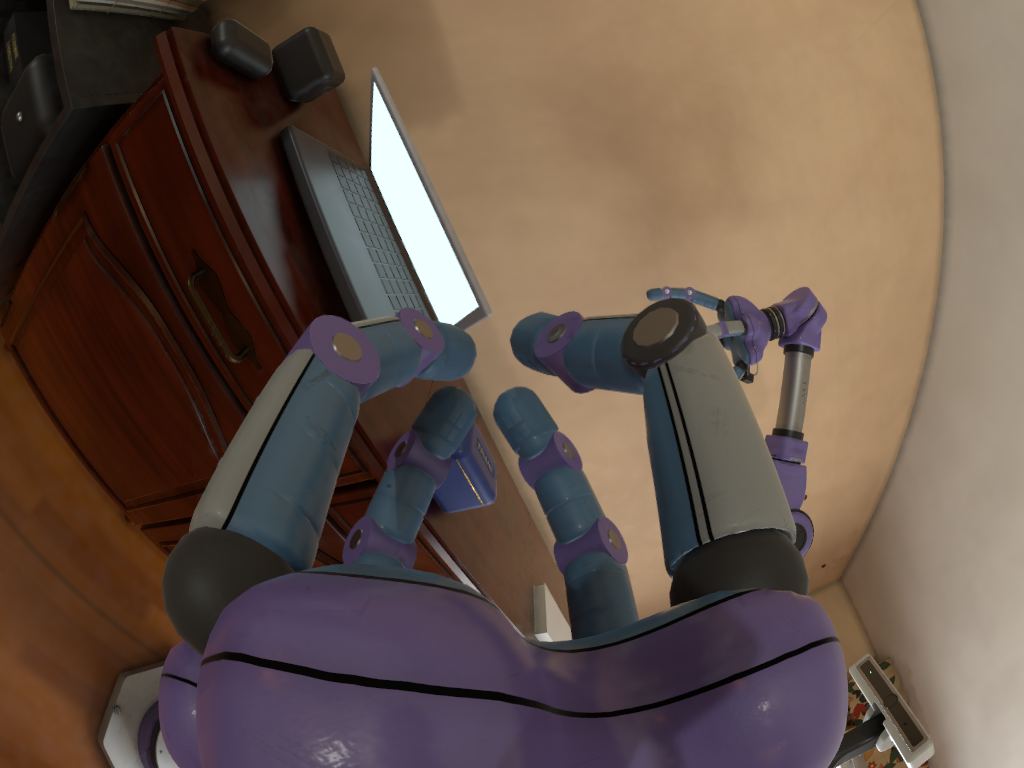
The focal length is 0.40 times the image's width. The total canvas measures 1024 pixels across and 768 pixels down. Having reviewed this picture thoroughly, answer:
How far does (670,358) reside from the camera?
0.282 feet

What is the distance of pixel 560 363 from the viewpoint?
12.6 cm

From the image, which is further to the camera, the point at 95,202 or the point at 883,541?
the point at 883,541

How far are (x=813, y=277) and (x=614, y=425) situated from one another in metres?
0.64

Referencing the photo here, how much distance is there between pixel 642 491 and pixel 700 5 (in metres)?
1.24

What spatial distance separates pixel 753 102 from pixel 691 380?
0.89m

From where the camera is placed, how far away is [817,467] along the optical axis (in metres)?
1.15

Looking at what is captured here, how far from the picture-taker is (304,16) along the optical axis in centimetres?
49.6

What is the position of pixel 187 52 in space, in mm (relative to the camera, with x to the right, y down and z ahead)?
(-331, -338, 225)

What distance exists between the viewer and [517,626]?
751 mm

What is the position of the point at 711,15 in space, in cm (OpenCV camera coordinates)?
(38.6, -71.4, 50.1)

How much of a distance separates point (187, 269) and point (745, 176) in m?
0.97

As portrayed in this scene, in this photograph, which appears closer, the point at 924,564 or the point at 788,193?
the point at 788,193

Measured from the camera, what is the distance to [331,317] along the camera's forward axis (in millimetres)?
95

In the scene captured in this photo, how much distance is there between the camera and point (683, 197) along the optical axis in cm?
71.7

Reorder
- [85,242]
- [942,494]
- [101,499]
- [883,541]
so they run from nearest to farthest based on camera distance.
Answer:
[85,242] → [101,499] → [942,494] → [883,541]

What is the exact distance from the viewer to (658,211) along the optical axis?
0.73m

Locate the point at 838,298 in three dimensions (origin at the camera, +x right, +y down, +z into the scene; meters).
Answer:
(0.847, -0.222, 0.817)

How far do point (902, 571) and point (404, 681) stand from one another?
220.6cm

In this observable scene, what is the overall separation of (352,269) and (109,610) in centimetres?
110.9

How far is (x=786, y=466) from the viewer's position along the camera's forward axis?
572mm

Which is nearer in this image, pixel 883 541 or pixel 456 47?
pixel 456 47

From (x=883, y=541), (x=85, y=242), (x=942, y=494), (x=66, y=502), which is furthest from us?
(x=883, y=541)
